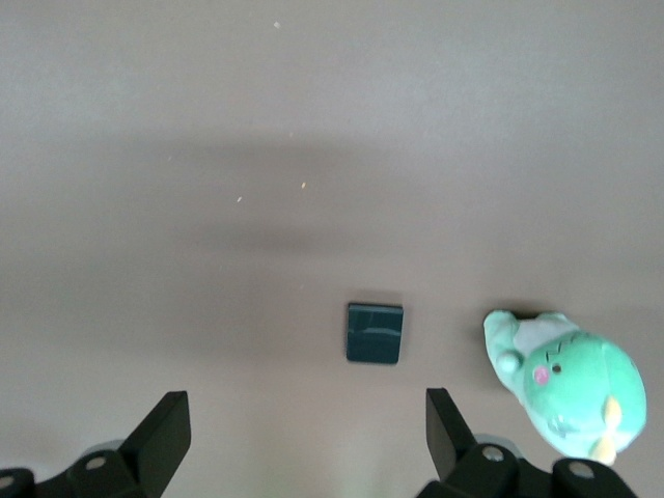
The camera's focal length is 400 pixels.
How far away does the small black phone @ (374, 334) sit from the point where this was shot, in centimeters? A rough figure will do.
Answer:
It's 53 centimeters away.
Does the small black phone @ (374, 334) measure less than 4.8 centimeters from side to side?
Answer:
nope
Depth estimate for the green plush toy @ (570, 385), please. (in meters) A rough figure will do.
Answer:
Estimated at 0.36 meters.
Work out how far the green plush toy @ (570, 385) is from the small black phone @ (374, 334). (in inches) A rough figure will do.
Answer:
9 inches
